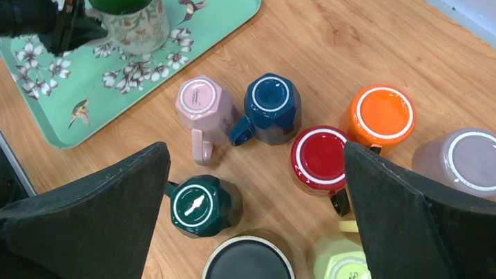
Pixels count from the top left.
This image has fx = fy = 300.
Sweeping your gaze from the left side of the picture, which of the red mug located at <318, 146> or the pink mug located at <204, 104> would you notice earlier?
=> the pink mug
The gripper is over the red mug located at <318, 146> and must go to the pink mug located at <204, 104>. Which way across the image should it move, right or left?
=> left
